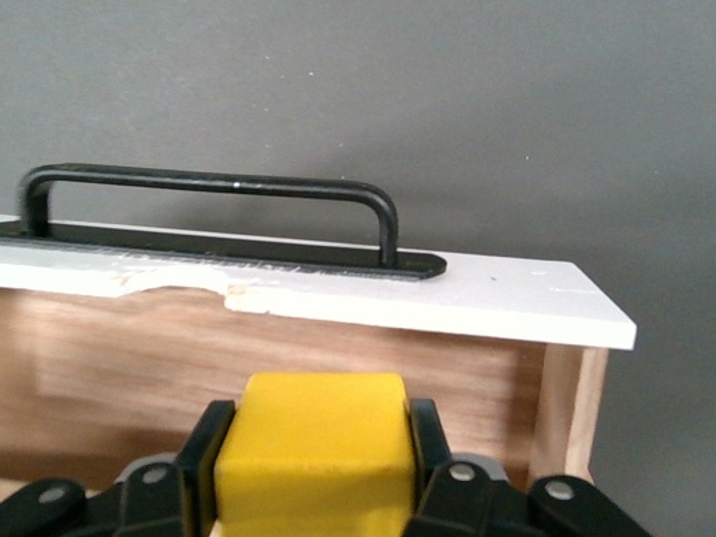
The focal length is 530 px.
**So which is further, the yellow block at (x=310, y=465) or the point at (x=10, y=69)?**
the point at (x=10, y=69)

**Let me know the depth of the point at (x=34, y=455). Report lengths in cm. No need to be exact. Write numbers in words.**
twenty-eight centimetres

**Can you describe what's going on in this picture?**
A gripper with black fingers has a yellow block between them, in front of a wooden structure with a white panel. A black handle is mounted on the panel, whose edge is chipped. The background is a plain grey surface.

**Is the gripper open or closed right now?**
It is closed around a yellow block.

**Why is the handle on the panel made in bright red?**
The handle isn't red; it is black.

